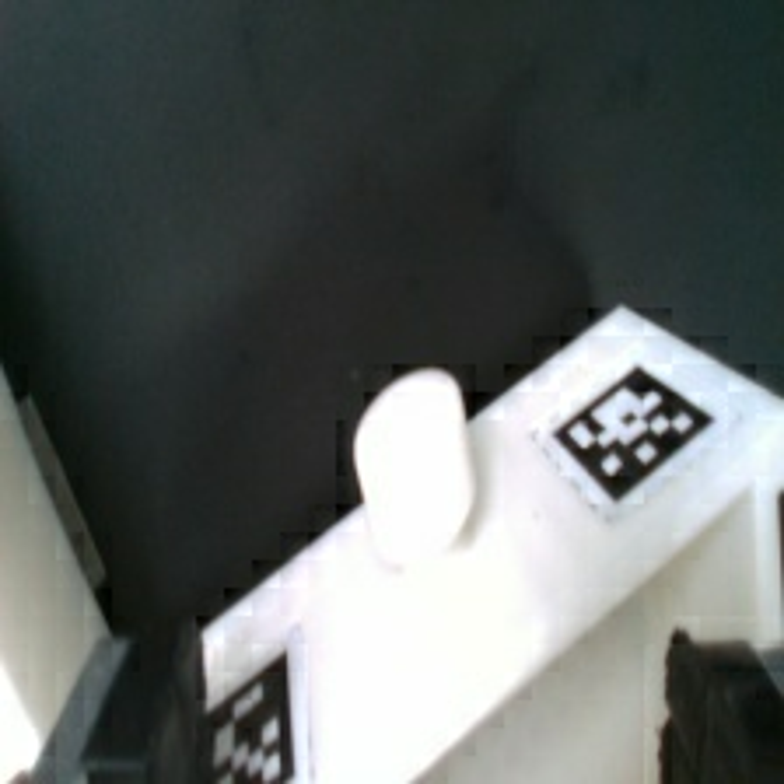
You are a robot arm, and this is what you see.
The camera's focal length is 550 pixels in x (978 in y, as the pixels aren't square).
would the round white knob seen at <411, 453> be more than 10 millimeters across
yes
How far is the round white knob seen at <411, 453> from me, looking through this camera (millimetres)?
95
